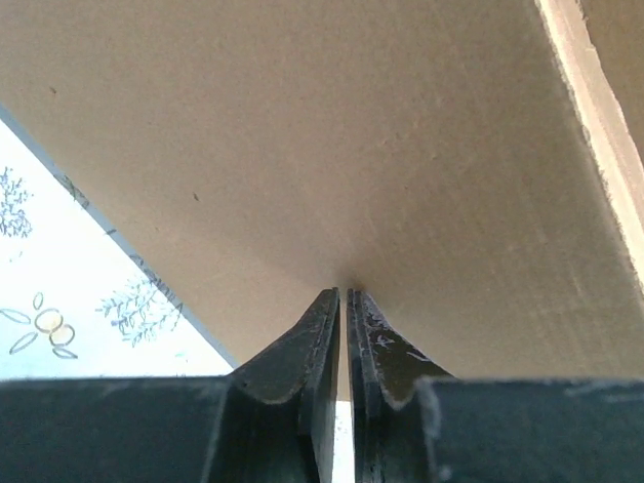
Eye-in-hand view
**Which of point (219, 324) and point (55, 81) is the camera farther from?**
point (219, 324)

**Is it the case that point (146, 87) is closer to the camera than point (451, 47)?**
no

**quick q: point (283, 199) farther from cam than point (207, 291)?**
no

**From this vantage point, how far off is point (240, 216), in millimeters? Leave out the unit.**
150

